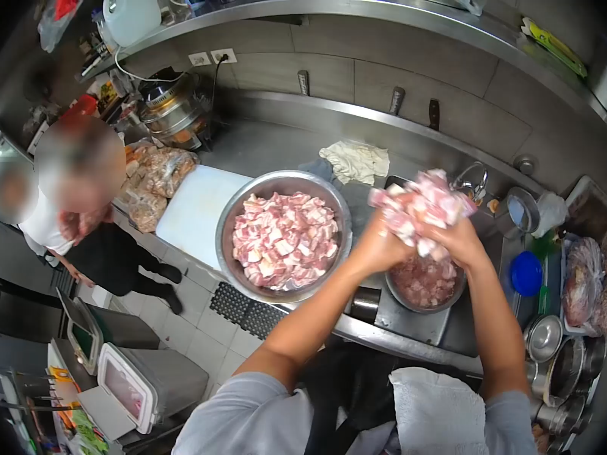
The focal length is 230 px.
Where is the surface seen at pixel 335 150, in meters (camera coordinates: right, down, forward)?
(0.121, -0.292, 0.853)

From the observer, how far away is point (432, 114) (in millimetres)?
594

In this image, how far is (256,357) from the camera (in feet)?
1.157

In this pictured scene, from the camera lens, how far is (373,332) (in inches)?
23.72

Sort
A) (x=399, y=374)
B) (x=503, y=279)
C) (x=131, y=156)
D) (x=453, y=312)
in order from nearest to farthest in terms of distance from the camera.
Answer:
1. (x=399, y=374)
2. (x=503, y=279)
3. (x=131, y=156)
4. (x=453, y=312)

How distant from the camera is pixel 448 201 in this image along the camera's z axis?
0.283 m

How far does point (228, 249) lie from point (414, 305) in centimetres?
74.4

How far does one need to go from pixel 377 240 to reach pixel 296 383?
0.965 feet

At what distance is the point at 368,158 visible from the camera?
0.818 metres

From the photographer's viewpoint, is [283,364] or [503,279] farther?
[503,279]

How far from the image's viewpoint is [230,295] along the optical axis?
5.187ft

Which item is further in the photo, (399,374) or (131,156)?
(131,156)

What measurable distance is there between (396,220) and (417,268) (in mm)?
696

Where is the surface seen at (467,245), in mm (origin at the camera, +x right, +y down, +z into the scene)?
(240, 26, 281)

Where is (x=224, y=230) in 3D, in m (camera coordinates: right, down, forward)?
(-0.234, 0.009, 0.670)

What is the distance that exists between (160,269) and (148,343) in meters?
0.743

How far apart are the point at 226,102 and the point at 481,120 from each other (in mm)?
1056

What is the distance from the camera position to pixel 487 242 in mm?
731

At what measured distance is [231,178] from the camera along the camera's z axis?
89.8cm

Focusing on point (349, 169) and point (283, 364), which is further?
point (349, 169)

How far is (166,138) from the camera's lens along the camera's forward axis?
0.837 meters

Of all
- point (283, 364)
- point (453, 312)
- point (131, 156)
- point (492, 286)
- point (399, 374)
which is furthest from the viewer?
point (453, 312)

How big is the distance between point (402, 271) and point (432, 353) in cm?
41.1
